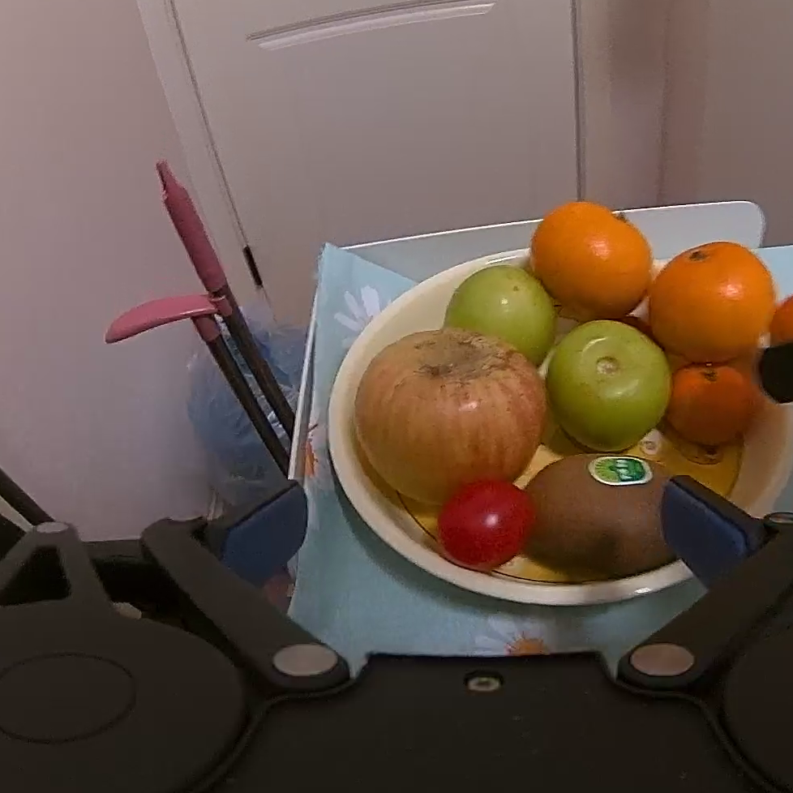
- Were this image turned on its side counterclockwise, would the orange @ (714, 297) be shown above or below the pink handle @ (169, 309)?
A) below
B) above
- B
- Which way, left or right in the image, would the orange @ (714, 297) be shoved if the pink handle were pushed straight into it?
A) right
B) left
- A
- If you stood in front of the camera looking at it, would the bowl @ (750, 469) be on your right?
A) yes
B) no
- B
- Using top-left origin pixel coordinates, which of the small red fruit @ (484, 525) or the pink handle has the maximum vertical coordinate?
A) the small red fruit
B) the pink handle
- A
